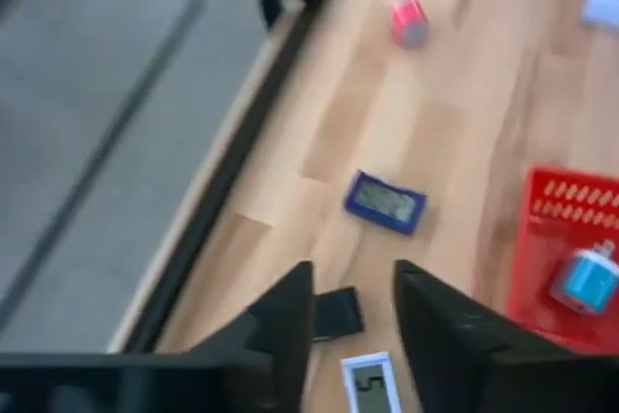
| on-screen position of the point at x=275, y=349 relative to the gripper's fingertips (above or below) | below |
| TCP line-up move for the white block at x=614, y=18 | right by 261 millimeters, then up by 106 millimeters |
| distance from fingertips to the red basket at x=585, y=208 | 237 millimeters |
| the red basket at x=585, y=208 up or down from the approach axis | down |
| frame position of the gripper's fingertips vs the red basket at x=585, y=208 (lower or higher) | lower |
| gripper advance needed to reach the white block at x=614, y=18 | 285 millimeters |
